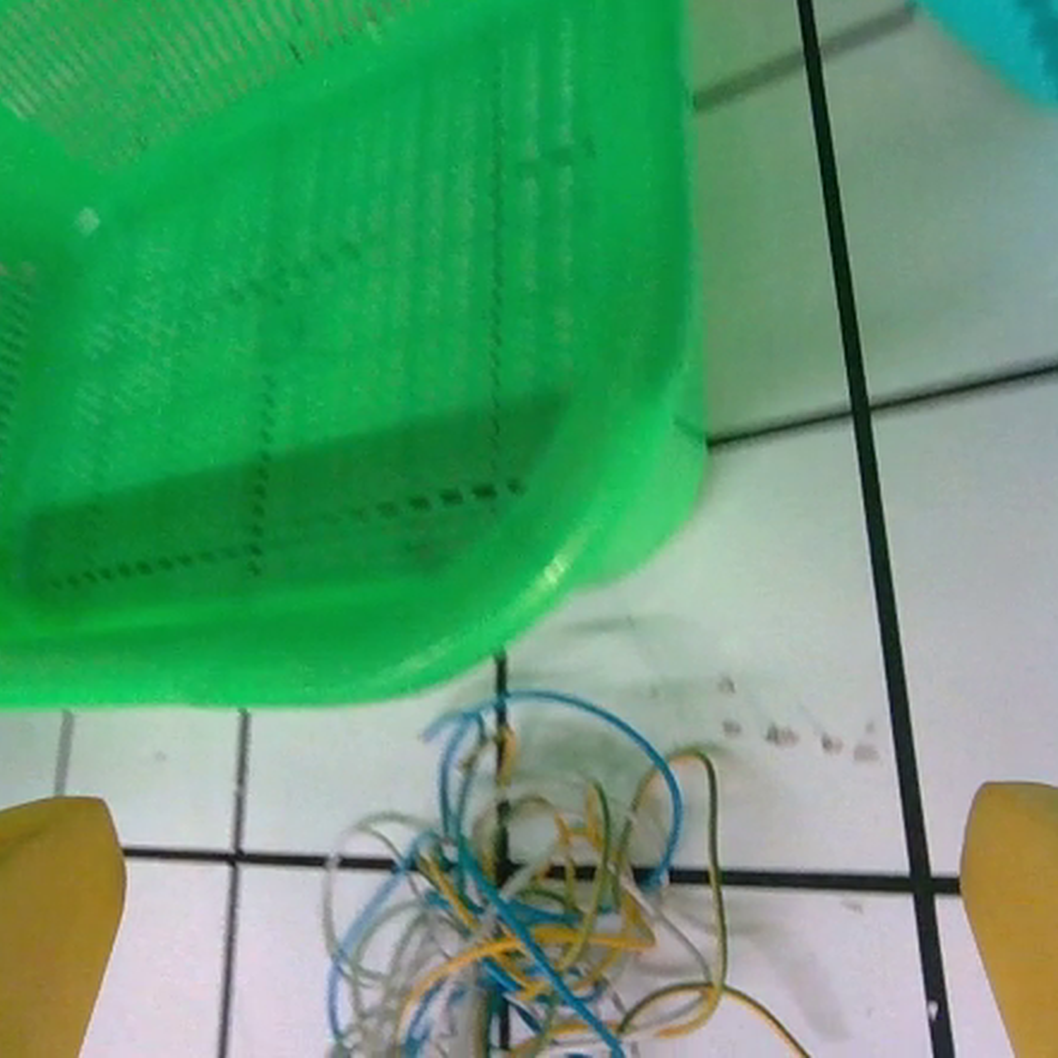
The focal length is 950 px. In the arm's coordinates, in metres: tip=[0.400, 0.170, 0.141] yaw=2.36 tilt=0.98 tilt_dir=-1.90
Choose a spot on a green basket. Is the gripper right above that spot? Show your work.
Green basket: pixel (236, 344)
Going straight down, the gripper lands at: (883, 848)
Error right in the image ≈ -0.199 m
Error up in the image ≈ 0.178 m
Image right, in the arm's axes = (cos(yaw), sin(yaw)) = (cos(2.36), sin(2.36)) = (-0.710, 0.704)
Image up, in the arm's axes = (-sin(yaw), cos(yaw)) = (-0.704, -0.710)
Move = error right · image right + error up · image up = -0.199 · (-0.710, 0.704) + 0.178 · (-0.704, -0.710) = (0.016, -0.266) m
Target = tip + move = (0.400, 0.170) + (0.016, -0.266) = (0.416, -0.096) m
Length of the move = √(0.016² + (-0.266)²) = 0.266 m
Lined up (within 0.02 m)? 0.266 ≥ 0.02, so no
